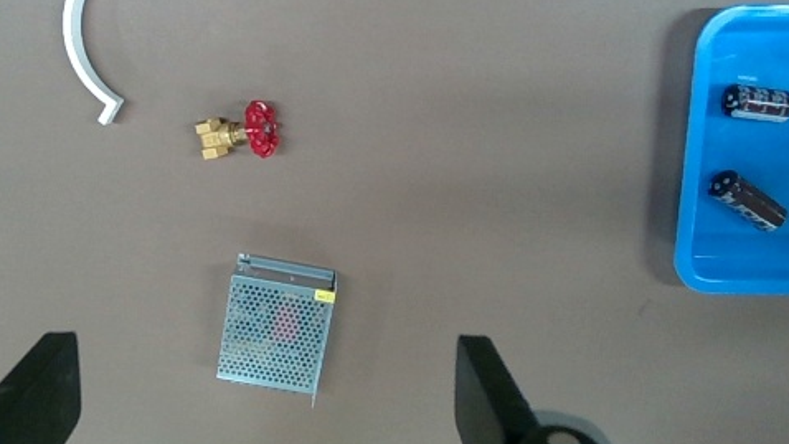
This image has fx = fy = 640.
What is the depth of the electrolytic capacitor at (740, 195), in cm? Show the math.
Real span: about 7.1 cm
Endpoints: (713, 177), (781, 223)
Apparent span = sqrt((781 - 713)^2 + (223 - 177)^2) = 82 px
Depth = focal length * real span / apparent span = 640 * 7.1 / 82 = 55.4 cm
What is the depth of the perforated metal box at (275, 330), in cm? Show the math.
Real span: about 12.1 cm
Endpoints: (266, 385), (287, 263)
Apparent span = sqrt((287 - 266)^2 + (385 - 263)^2) = 124 px
Depth = focal length * real span / apparent span = 640 * 12.1 / 124 = 62.5 cm
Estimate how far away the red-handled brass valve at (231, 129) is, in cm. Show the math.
Real span: about 7.5 cm
Endpoints: (197, 131), (278, 128)
Apparent span = sqrt((278 - 197)^2 + (131 - 128)^2) = 81 px
Depth = focal length * real span / apparent span = 640 * 7.5 / 81 = 59.3 cm
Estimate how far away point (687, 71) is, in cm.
58.2
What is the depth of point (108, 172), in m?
0.623
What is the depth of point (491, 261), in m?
0.624
